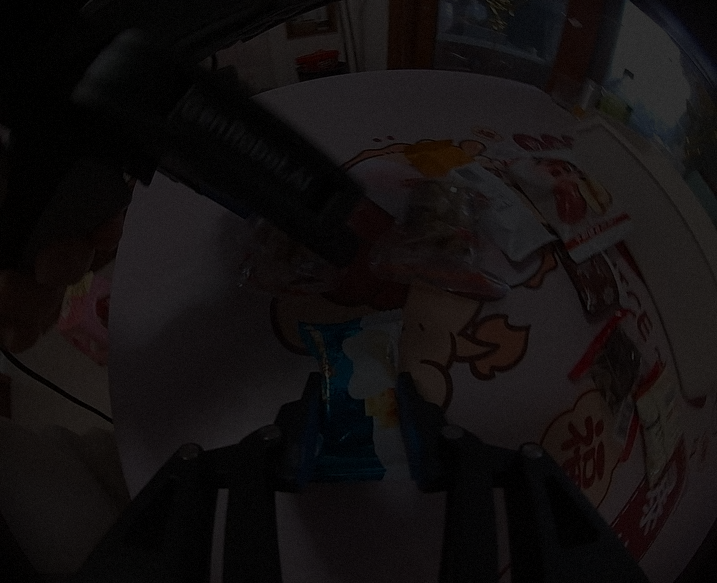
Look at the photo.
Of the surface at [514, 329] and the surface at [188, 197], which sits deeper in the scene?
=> The surface at [188, 197].
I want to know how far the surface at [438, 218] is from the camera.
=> About 13.9 cm.
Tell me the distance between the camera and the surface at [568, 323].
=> About 14.0 cm.
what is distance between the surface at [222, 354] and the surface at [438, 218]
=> About 14.1 cm.
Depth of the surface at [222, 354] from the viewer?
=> About 13.8 cm.
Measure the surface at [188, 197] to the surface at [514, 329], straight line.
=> About 28.0 cm.
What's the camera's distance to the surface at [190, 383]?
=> About 13.1 cm.
